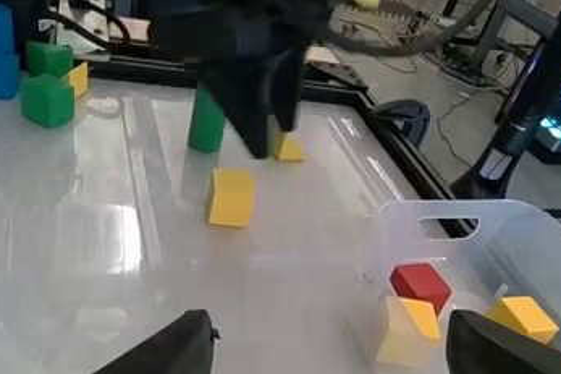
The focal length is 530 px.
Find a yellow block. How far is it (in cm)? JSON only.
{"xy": [518, 313], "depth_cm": 34.7}
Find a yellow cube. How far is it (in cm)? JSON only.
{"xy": [230, 201], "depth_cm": 38.9}
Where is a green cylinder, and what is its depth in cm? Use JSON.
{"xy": [201, 138], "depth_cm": 46.9}
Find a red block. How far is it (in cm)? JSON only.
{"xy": [416, 282], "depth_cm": 34.5}
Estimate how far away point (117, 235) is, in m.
0.365
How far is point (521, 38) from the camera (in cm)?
371.5
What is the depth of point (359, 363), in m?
0.331
